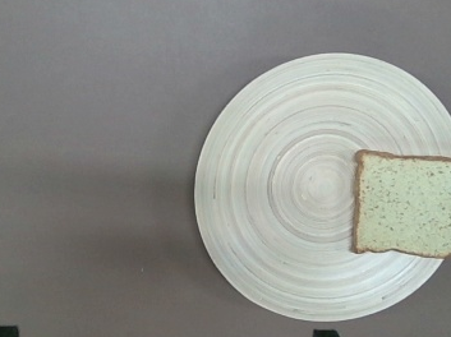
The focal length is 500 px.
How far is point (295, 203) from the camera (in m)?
0.56
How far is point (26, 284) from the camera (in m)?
0.57
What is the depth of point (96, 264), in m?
0.57
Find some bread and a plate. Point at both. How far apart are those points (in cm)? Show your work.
Bread: at (423, 206), depth ≈ 52.8 cm
Plate: at (290, 184), depth ≈ 56.1 cm
Gap in the image plane ≈ 13.9 cm
Depth gap = 56.1 - 52.8 = 3.3 cm
Total distance = √(gap in the image plane² + depth gap²) = √(13.9² + 3.3²) = 14.3 cm
